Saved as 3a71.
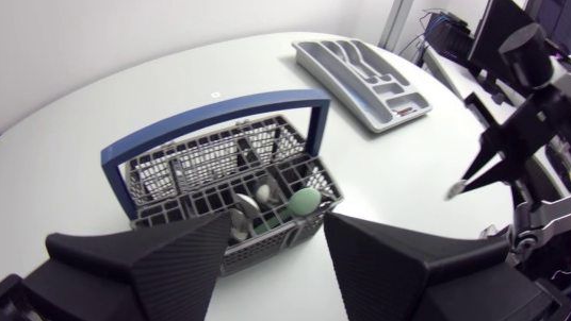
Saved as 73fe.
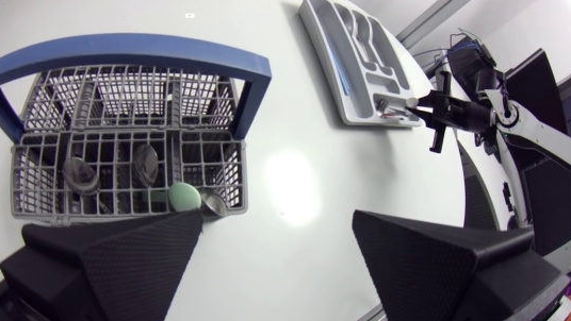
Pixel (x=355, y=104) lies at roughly four hundred eighty-four millimetres from the camera.
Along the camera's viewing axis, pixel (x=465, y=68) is nine hundred nineteen millimetres out.
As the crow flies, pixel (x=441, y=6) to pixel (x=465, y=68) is four hundred ninety-nine millimetres.
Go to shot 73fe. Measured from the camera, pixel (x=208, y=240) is two hundred seventy-nine millimetres away.
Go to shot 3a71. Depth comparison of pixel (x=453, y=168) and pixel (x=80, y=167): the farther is pixel (x=453, y=168).
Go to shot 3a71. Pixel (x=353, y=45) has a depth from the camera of seven hundred one millimetres.
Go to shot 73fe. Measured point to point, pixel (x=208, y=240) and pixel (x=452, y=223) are six hundred twenty-two millimetres apart.
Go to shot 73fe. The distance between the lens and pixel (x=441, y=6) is five hundred eighty-nine millimetres.
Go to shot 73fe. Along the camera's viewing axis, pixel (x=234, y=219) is three hundred three millimetres out.
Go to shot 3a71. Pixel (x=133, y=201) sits two hundred five millimetres from the camera.
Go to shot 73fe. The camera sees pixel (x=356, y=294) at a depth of three hundred forty-three millimetres.
